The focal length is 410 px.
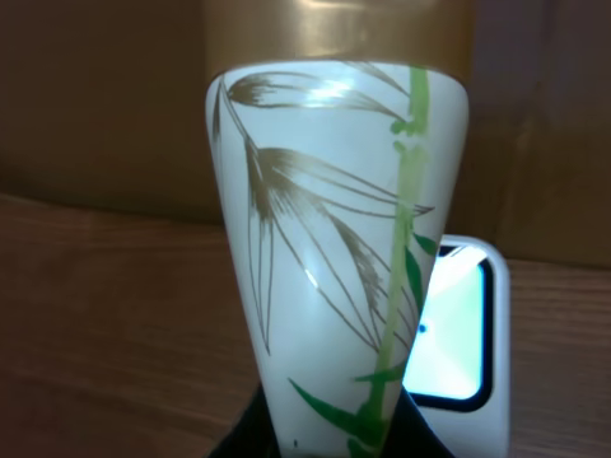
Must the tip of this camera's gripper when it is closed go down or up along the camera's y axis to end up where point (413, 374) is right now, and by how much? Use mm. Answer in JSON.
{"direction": "down", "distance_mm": 40}

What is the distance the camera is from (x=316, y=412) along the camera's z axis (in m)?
0.064

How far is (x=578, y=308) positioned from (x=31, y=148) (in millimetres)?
492

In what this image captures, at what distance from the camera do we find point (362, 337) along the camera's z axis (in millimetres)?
64

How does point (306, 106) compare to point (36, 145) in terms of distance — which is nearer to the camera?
point (306, 106)

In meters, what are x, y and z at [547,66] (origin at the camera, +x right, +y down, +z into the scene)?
(0.126, -0.084, 0.206)

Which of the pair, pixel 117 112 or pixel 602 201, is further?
pixel 117 112

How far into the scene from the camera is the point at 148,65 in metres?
0.281

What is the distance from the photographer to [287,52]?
6.3 cm

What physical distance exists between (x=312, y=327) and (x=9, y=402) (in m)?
0.370

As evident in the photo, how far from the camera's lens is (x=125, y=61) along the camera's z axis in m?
0.285

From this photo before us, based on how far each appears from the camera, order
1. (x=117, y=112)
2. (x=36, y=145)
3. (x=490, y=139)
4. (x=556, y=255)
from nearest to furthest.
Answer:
(x=490, y=139) → (x=556, y=255) → (x=117, y=112) → (x=36, y=145)

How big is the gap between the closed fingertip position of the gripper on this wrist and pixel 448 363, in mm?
132

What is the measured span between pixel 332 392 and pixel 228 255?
31.7 centimetres

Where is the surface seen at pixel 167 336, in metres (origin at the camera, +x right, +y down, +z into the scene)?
(-0.109, 0.086, 0.336)

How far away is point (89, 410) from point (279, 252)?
1.044ft

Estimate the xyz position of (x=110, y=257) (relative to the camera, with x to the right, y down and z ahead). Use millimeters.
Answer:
(-185, 27, 403)

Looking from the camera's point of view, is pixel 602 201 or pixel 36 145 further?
pixel 36 145

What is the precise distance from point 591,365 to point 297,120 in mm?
286

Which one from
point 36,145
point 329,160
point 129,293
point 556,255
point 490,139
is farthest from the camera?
point 36,145

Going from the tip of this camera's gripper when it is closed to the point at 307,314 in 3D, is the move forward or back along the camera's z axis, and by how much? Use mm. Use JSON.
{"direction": "back", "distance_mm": 31}

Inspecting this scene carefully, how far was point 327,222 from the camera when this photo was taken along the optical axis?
2.46 inches

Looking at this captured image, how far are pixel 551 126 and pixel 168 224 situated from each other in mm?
336

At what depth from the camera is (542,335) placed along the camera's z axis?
0.894 feet

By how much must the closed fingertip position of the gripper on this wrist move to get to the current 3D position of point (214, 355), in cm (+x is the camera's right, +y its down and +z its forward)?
(-7.4, 6.1, 22.1)

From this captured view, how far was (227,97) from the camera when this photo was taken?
0.222 ft

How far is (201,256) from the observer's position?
14.92 inches
